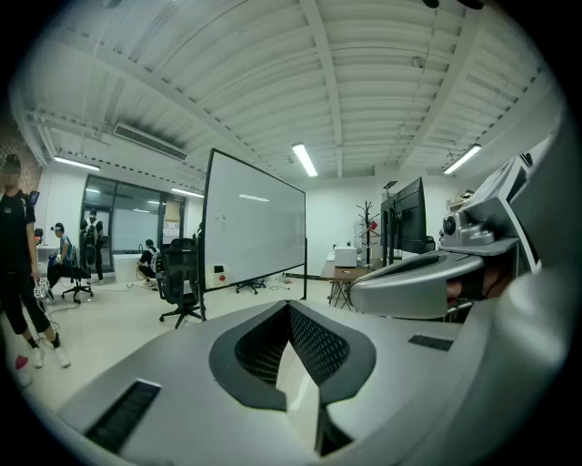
1. Pick the nearer of the box seen at (218, 270) and the spot at (235, 287).
Of the box seen at (218, 270) and the spot at (235, 287), the camera is closer to the box seen at (218, 270).
2. When you look at this photo, can you tell me which of the two, the spot at (234, 147) or the spot at (283, 245), is positioned farther away from the camera that took it?
Of the spot at (234, 147) and the spot at (283, 245), the one with the larger depth is the spot at (234, 147).
3. So how far away from us is the spot at (278, 117) in this picture (metres)?
In camera coordinates, the spot at (278, 117) has a depth of 1.75 meters.
4. Quick one: depth of the spot at (291, 265) (metres)?
Measured from the camera, the spot at (291, 265) is 1.40 meters away.
